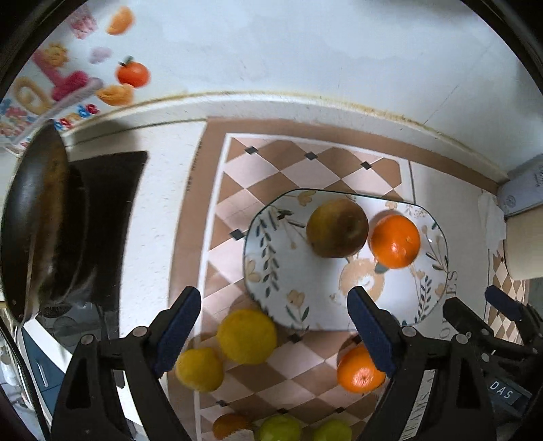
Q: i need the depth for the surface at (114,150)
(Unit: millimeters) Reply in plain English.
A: 281 millimetres from the camera.
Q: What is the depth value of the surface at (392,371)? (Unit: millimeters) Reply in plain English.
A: The depth is 56 millimetres.
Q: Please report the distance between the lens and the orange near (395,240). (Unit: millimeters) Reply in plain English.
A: It's roughly 193 millimetres from the lens.
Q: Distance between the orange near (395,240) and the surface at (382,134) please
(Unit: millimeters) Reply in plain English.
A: That's roughly 186 millimetres.
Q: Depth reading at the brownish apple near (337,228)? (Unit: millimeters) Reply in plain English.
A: Looks like 186 millimetres.
